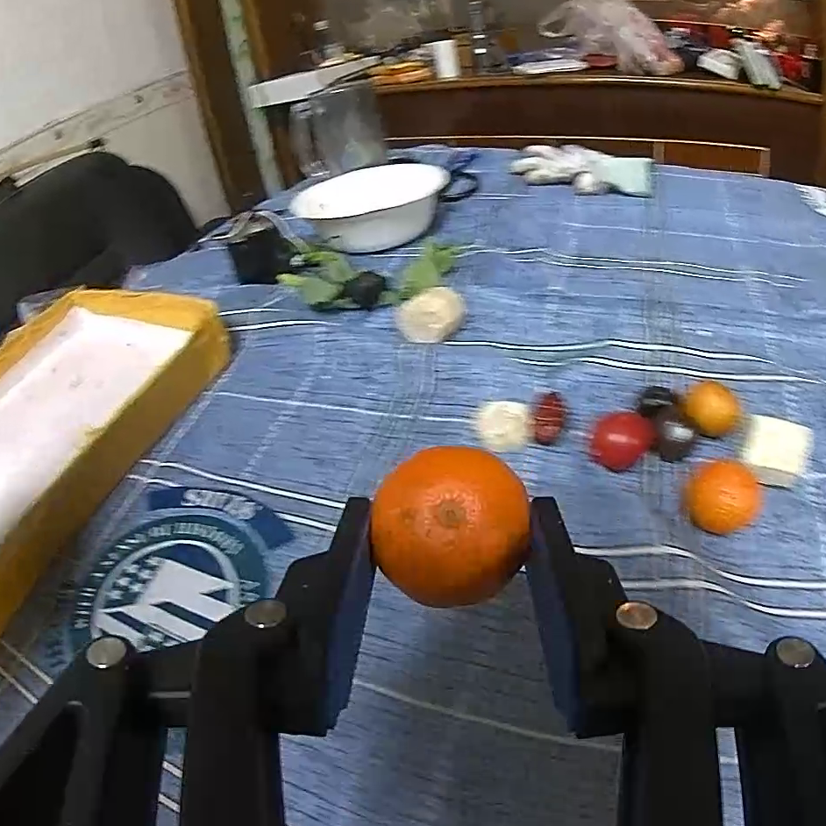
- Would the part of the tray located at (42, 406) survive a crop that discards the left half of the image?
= no
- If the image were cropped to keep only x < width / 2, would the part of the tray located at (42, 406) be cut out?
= no
